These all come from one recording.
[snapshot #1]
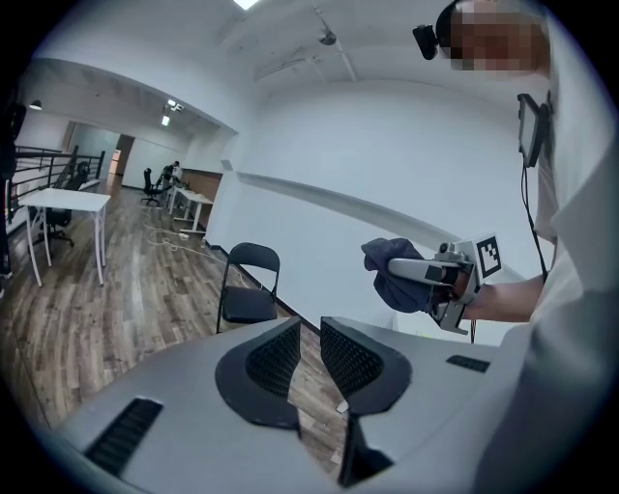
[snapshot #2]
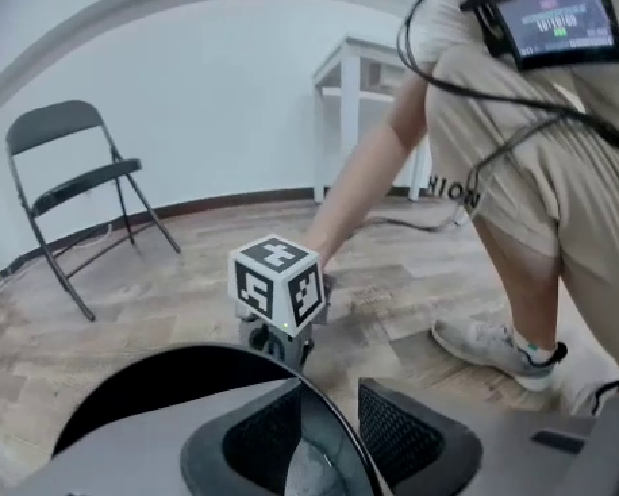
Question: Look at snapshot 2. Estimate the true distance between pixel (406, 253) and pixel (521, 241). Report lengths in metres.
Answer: About 0.548 metres.

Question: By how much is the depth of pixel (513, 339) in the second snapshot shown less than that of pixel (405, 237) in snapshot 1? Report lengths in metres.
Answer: 0.867 metres.

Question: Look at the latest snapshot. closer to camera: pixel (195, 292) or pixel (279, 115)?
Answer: Pixel (195, 292).

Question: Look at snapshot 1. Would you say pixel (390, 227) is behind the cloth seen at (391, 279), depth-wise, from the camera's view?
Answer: Yes.

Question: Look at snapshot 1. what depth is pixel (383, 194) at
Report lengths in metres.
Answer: About 1.108 metres.

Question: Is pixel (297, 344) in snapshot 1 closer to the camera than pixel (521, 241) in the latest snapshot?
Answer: Yes.

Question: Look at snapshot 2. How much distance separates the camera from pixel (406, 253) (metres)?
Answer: About 0.737 metres.

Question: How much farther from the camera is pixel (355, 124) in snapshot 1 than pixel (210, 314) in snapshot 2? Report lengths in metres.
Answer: 0.720 metres.

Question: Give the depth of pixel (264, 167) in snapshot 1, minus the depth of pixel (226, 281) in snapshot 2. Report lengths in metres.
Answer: 1.250 metres.

